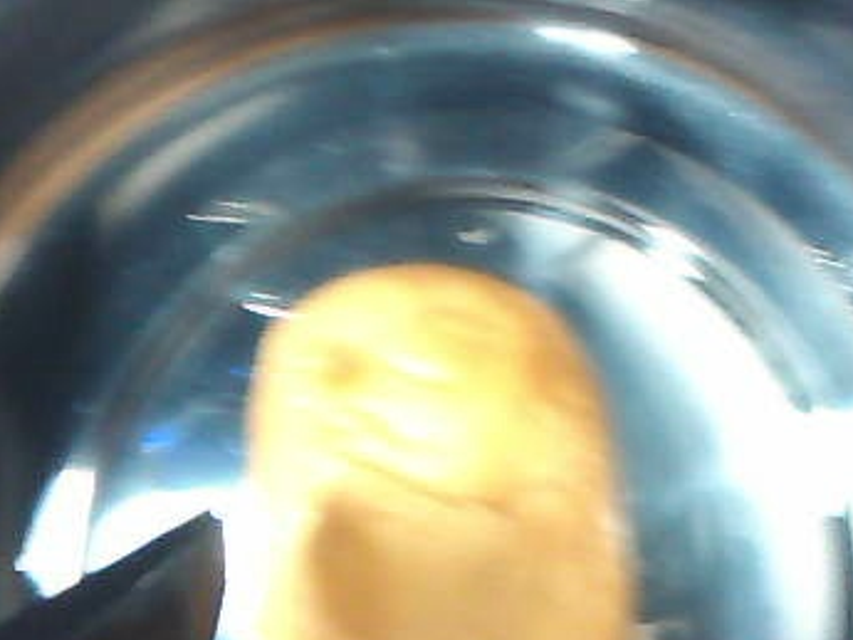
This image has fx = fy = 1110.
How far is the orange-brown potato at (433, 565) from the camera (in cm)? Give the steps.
Physical span ≈ 4.3 cm
Edge pixels: (270, 565), (629, 565)
Apparent span = 629 − 270 = 359 px
Distance from the camera = focal length × physical span ÷ apparent span = 1110 × 4.3 ÷ 359 = 13.3 cm
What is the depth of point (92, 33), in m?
0.156
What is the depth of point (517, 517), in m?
0.133
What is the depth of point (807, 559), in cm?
19.3
